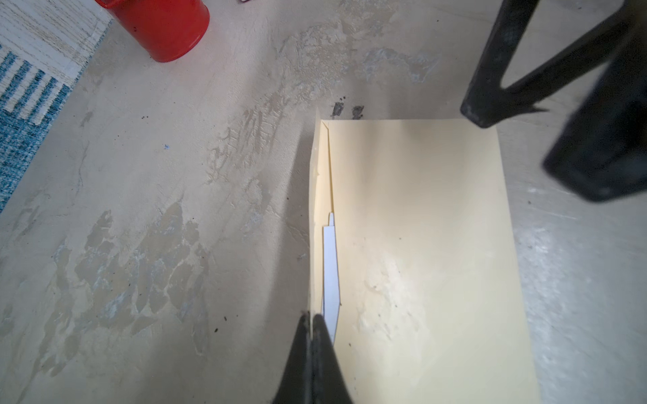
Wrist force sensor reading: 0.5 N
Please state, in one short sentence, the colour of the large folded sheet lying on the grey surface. The large folded sheet is cream.
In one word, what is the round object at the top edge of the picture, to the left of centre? Bucket
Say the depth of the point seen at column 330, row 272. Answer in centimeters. 13.6
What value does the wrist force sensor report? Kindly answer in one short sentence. The wrist force sensor reports 0.5 N.
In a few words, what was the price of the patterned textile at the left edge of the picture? The photo cannot show that.
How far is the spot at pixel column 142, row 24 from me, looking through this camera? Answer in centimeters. 24.7
